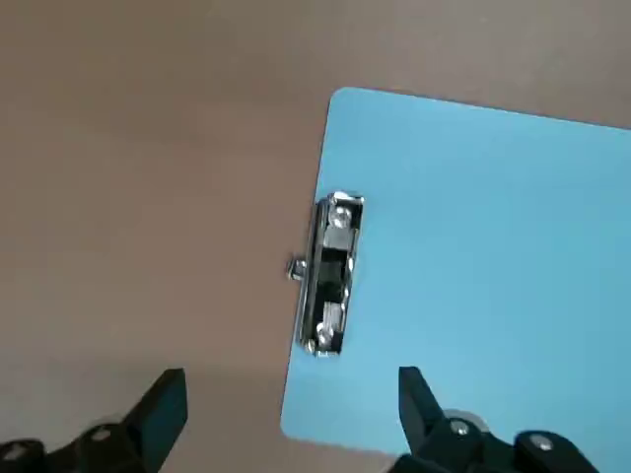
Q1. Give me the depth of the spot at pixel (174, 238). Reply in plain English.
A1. The spot at pixel (174, 238) sits about 23.1 centimeters away.

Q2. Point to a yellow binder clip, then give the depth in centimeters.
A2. This image doesn't seem to have a yellow binder clip in it.

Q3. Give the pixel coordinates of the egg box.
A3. I can't see the egg box here.

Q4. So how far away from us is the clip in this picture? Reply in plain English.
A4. 22.2 centimeters or so.

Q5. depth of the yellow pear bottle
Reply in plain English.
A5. I don't see the yellow pear bottle anywhere in the frame.

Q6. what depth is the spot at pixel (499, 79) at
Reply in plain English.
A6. Roughly 21.4 centimeters from the viewpoint.

